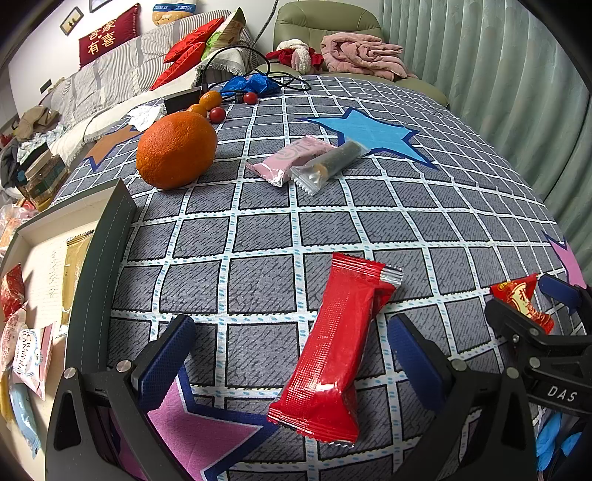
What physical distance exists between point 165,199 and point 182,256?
0.224 feet

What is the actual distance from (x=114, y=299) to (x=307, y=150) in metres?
0.188

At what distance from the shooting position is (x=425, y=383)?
6.3cm

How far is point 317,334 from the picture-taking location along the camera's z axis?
95mm

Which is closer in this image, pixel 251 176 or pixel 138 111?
pixel 251 176

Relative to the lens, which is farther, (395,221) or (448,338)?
(395,221)

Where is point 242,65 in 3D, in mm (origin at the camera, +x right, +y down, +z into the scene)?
(-216, -825, 734)

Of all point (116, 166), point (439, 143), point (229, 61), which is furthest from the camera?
point (229, 61)

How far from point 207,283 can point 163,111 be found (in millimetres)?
361

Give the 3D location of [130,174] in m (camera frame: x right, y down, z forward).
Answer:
(-0.182, -0.089, 0.200)

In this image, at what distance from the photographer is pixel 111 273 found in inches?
4.70

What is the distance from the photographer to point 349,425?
7.1cm

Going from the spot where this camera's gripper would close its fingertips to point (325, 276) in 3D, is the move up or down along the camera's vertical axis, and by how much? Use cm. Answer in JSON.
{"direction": "up", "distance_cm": 2.2}

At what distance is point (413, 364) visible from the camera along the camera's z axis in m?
0.074

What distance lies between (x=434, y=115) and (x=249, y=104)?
34.1 cm

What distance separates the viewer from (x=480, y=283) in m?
0.120

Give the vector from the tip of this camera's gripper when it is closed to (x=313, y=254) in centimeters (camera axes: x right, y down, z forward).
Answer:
(1.3, -3.4, 0.4)

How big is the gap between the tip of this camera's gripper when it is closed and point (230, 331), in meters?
0.038

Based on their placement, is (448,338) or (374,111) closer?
(448,338)

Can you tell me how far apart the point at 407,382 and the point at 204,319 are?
0.111 metres

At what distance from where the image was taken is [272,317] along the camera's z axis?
0.113m

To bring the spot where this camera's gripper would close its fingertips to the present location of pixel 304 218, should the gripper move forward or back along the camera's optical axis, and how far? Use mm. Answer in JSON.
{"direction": "forward", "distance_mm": 22}

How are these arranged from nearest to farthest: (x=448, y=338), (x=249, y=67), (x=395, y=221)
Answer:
(x=448, y=338)
(x=395, y=221)
(x=249, y=67)

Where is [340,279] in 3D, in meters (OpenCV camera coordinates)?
(0.025, 0.013, 0.111)

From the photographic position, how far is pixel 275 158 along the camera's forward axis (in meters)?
0.174

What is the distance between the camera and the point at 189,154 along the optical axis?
15.0 cm

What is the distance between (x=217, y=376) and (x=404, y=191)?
0.190 m
